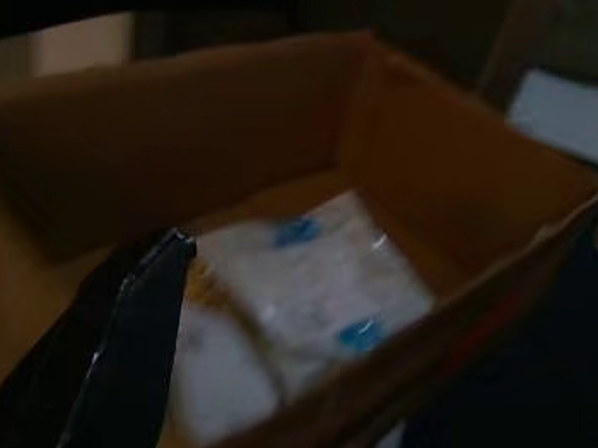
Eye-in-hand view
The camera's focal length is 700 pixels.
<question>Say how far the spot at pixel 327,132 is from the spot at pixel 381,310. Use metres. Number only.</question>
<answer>0.240</answer>
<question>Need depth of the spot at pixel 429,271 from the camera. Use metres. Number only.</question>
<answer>0.724</answer>
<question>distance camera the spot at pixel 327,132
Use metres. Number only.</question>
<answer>0.782</answer>
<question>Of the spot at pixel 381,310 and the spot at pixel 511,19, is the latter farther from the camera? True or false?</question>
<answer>true</answer>
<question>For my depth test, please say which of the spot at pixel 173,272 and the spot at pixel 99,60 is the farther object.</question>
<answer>spot at pixel 99,60</answer>
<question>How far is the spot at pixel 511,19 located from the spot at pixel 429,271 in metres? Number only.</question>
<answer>0.399</answer>
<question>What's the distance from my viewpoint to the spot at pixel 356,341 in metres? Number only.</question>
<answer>0.598</answer>
